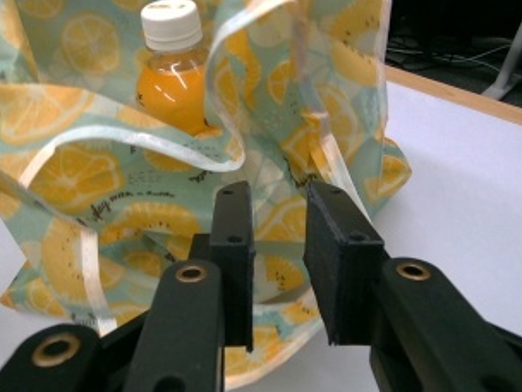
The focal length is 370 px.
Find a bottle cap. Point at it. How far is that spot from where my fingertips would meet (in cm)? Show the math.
Where the fingertips would meet: at (276, 207), depth ≈ 11.2 cm
Bottle cap: at (170, 16), depth ≈ 18.9 cm
Forward = object depth − fingertip depth = 18.9 − 11.2 = 7.7 cm
Right of the fingertips ≈ -4.7 cm
Down from the fingertips ≈ -9.2 cm
Distance = √(forward² + right² + down²) = √(7.7² + (-4.7)² + (-9.2)²) = 12.9 cm
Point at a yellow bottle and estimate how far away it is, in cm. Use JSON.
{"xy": [170, 85], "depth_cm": 20.5}
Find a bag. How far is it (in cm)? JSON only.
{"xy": [102, 181], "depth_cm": 16.3}
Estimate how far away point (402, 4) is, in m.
1.807
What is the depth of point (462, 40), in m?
1.843
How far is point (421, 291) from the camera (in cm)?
6.3
